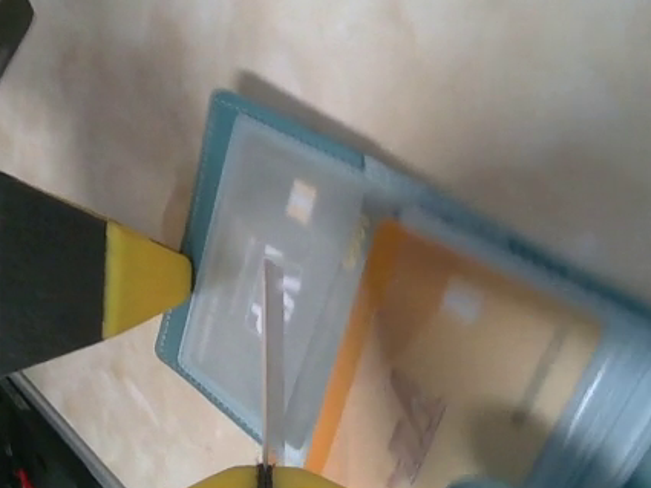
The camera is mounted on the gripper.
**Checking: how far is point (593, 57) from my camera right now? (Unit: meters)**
0.128

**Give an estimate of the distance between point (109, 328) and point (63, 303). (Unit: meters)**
0.015

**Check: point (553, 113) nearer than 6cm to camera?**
No

